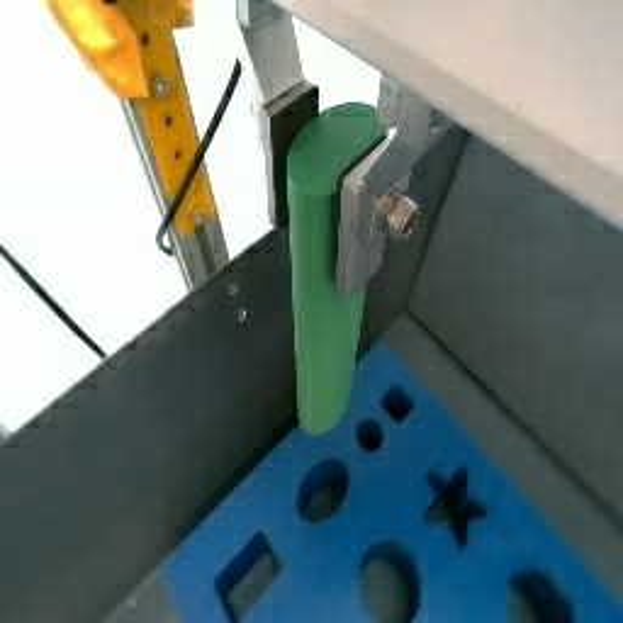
| real distance the point at (595, 30) to the point at (446, 585) | 26.8 cm |
| the point at (242, 422) depth estimate | 33.1 cm |
| nearer the camera, the point at (76, 142) or the point at (419, 195) | the point at (419, 195) |
| the point at (242, 422) to the point at (108, 519) straight line | 11.4 cm |
| Distance (the point at (419, 195), the point at (76, 142)) | 46.1 cm |
| nearer to lens (the point at (446, 585) / the point at (595, 30)) | the point at (595, 30) |
